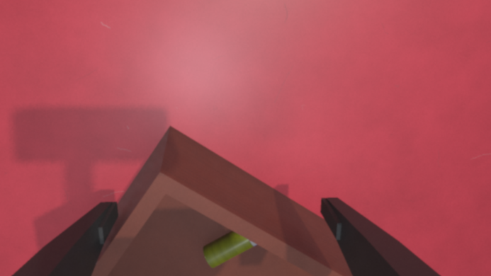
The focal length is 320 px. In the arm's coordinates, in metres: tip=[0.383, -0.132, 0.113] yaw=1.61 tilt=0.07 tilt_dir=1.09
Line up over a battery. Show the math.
Battery: at (226, 248)
Spot straight below the gripper: (214, 170)
Gap right in the picture ≈ 0.006 m
Gap up in the picture ≈ -0.046 m
Picture right, in the arm's axes = (cos(yaw), sin(yaw)) = (cos(1.61), sin(1.61)) = (-0.039, 0.999)
Picture up, in the arm's axes = (-sin(yaw), cos(yaw)) = (-0.999, -0.039)
Move = gap right × picture right + gap up × picture up = 0.006 × (-0.039, 0.999) + (-0.046) × (-0.999, -0.039) = (0.046, 0.008) m
Goal = tip + move = (0.383, -0.132) + (0.046, 0.008) = (0.429, -0.124) m
Distance to move = √(0.046² + 0.008²) = 0.047 m
Lined up already (within 0.02 m)? 0.047 ≥ 0.02, so no
